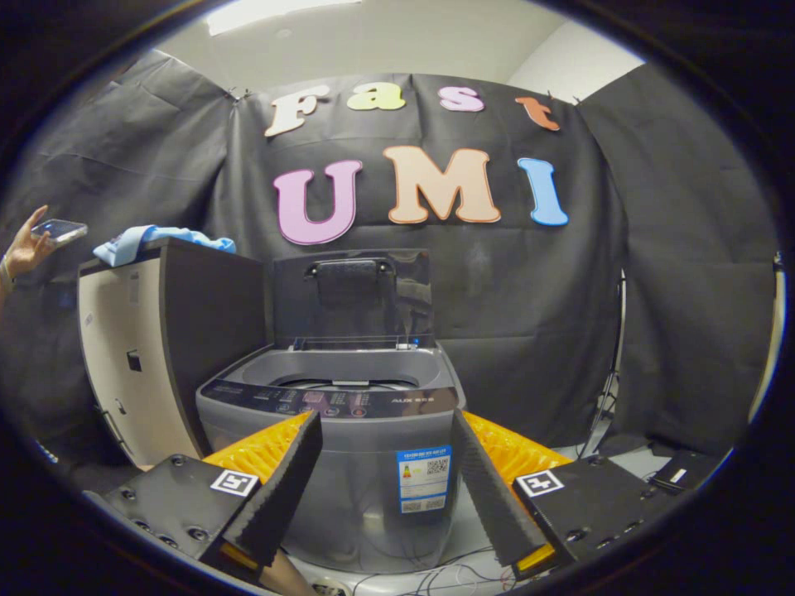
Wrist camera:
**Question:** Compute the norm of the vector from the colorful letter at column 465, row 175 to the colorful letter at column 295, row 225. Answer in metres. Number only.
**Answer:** 0.543

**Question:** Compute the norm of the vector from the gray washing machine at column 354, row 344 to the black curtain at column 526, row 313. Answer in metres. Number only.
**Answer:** 0.507

